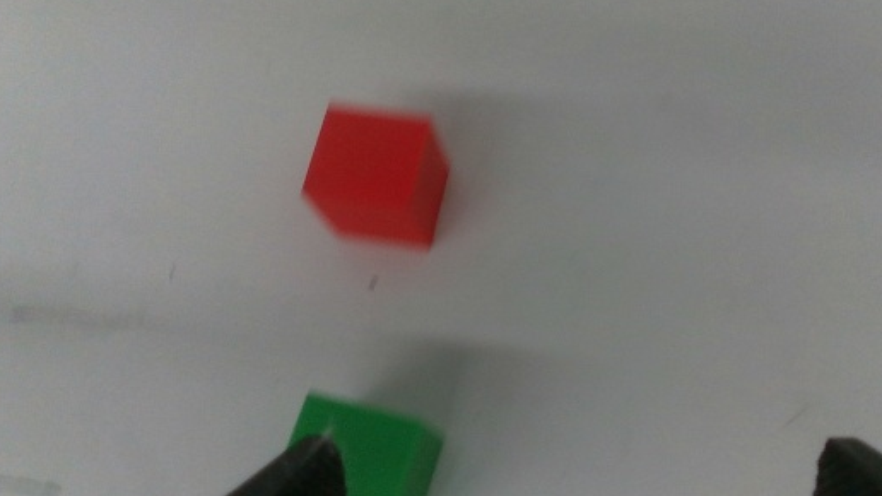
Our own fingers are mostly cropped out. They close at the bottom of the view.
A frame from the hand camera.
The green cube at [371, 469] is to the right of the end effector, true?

nope

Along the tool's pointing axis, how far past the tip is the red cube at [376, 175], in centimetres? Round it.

23

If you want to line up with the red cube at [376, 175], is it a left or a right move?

left

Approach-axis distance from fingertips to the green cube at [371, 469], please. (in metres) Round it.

0.15

